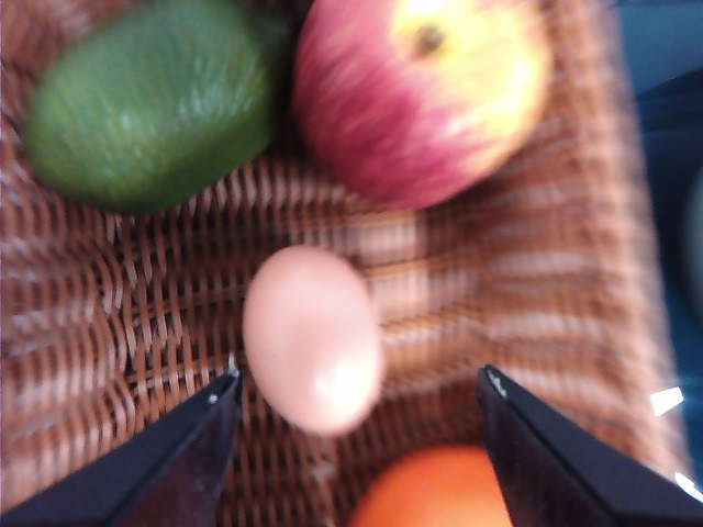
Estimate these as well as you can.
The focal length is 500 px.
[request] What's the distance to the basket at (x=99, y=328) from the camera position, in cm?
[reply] 16.3 centimetres
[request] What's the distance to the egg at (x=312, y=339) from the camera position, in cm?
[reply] 14.6 centimetres
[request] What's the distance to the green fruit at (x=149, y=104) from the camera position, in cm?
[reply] 12.7 centimetres
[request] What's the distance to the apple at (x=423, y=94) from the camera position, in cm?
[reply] 12.1 centimetres
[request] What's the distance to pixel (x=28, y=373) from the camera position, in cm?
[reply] 13.7 centimetres
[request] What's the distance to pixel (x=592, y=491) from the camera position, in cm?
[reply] 7.5 centimetres
